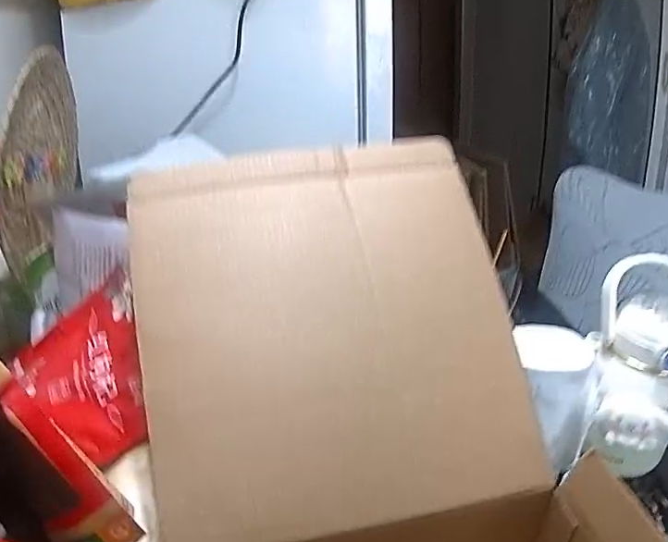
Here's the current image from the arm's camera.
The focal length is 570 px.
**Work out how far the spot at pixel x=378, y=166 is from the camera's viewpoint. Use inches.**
15.5 in.

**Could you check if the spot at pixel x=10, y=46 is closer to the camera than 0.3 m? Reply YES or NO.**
NO.

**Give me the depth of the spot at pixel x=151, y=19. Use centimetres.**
78.5 cm.

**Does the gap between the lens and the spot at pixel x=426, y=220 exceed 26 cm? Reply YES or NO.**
YES.

